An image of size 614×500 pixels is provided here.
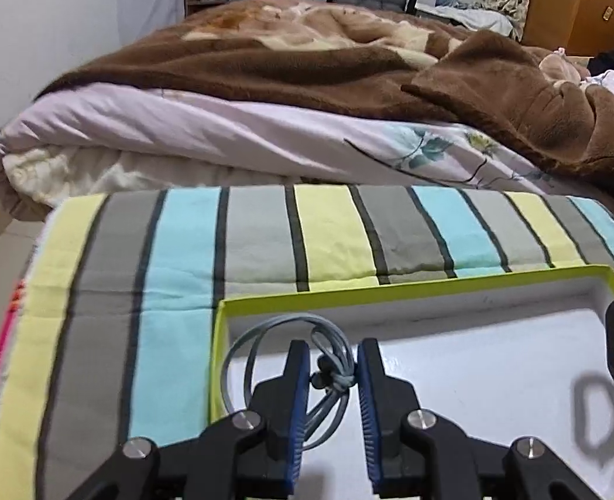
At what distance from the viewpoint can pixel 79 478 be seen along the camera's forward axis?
0.13 metres

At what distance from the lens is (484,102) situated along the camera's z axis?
504mm

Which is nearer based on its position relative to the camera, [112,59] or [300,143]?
[300,143]

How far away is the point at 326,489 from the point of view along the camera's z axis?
13.7 cm

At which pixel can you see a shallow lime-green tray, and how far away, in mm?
(398,290), 185 mm

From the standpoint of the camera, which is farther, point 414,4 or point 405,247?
point 414,4

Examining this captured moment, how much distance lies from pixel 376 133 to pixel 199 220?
0.28m

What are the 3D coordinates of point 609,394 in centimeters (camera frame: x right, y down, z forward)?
(20.2, 9.8, 16.4)

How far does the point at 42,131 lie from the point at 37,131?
0.47 inches

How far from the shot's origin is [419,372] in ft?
0.59

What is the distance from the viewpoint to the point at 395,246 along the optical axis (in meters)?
0.24

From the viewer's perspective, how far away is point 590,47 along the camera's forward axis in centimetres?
121.8

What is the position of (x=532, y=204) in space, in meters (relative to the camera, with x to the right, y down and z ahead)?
(0.221, -0.047, 0.304)

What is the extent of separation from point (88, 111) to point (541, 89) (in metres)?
0.73

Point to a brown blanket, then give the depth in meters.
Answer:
(337, 60), 0.581 meters

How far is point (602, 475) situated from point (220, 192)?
33.8 centimetres

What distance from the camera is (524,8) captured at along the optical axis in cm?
161.6

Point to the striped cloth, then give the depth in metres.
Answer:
(173,265), 0.222 metres

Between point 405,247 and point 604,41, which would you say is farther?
point 604,41

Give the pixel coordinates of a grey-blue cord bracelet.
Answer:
[267, 342]

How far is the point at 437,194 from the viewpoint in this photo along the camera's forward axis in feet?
0.98
